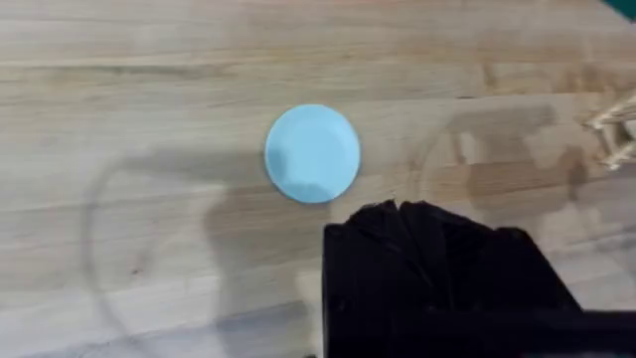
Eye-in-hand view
Input: What's the distance to the spot at (223, 179) from the camera position?
a: 15.8 inches
b: 27.7 inches
c: 48.5 inches
d: 9.0 inches
Output: a
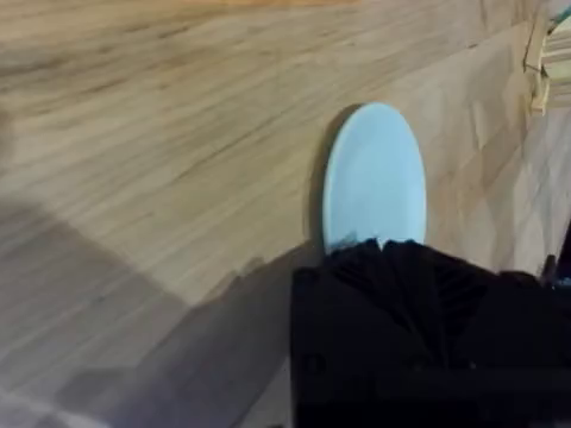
Input: What's the distance to the spot at (283, 57) from the camera position?
a: 7.0 inches
b: 4.4 inches
Output: a
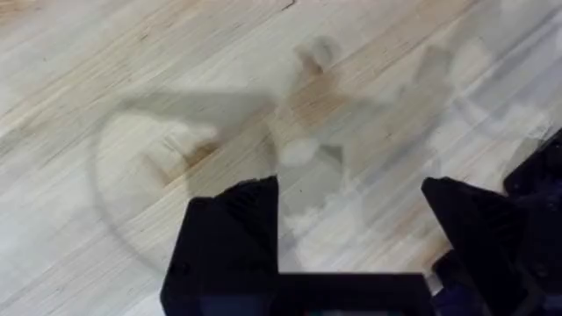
Input: What's the distance to the spot at (69, 157) from the camera position?
a: 7.3 inches
b: 13.5 inches
c: 25.1 inches
d: 3.9 inches
Output: b
